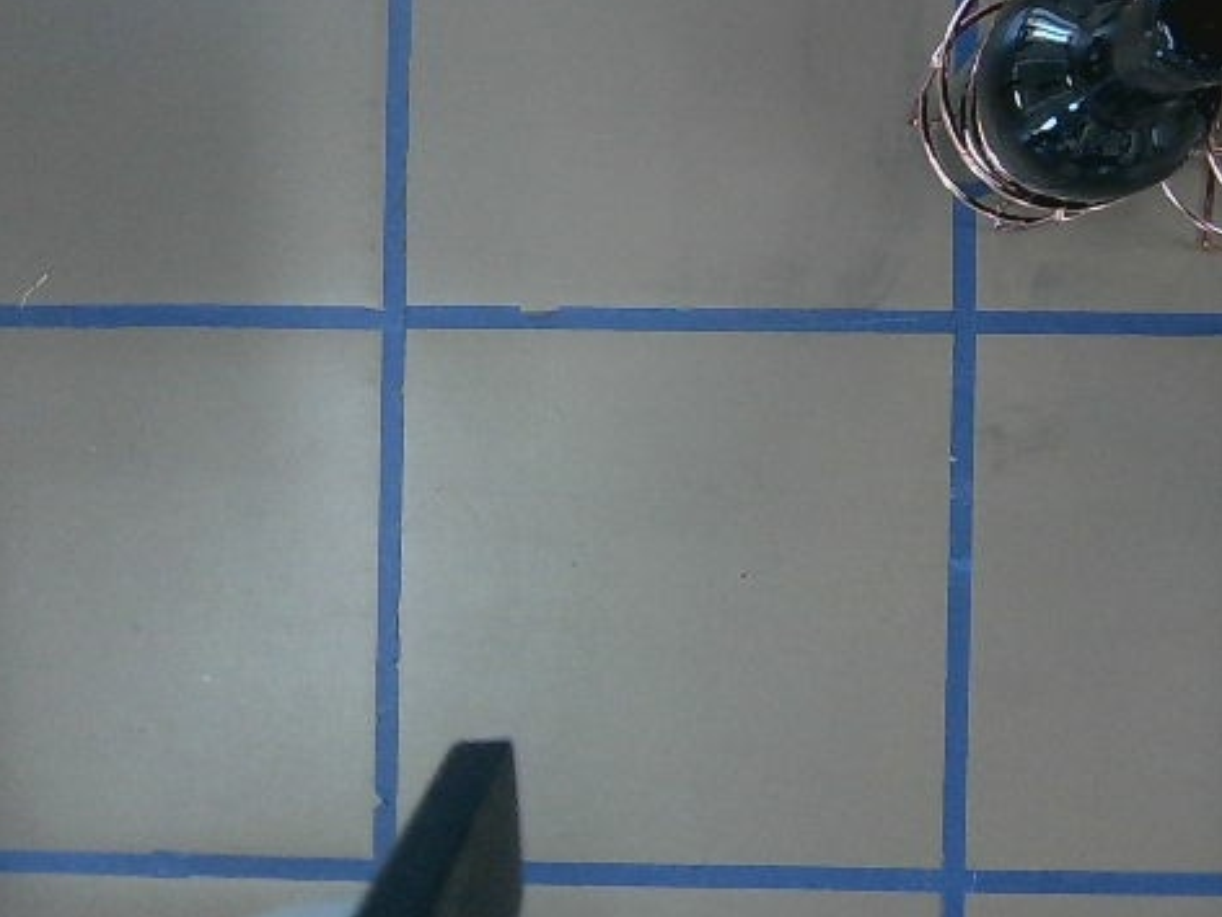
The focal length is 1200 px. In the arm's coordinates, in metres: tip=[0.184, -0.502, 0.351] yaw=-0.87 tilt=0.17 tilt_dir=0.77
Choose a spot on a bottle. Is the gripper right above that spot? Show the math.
Bottle: pixel (1104, 66)
Spot straight below the gripper: (827, 500)
Offset right in the image ≈ 0.071 m
Offset up in the image ≈ 0.131 m
Image right, in the arm's axes = (cos(yaw), sin(yaw)) = (cos(-0.87), sin(-0.87)) = (0.645, -0.764)
Image up, in the arm's axes = (-sin(yaw), cos(yaw)) = (0.764, 0.645)
Move = offset right × image right + offset up × image up = 0.071 × (0.645, -0.764) + 0.131 × (0.764, 0.645) = (0.146, 0.030) m
Target = tip + move = (0.184, -0.502) + (0.146, 0.030) = (0.330, -0.472) m
Length of the move = √(0.146² + 0.030²) = 0.149 m
Lined up (within 0.02 m)? 0.149 ≥ 0.02, so no
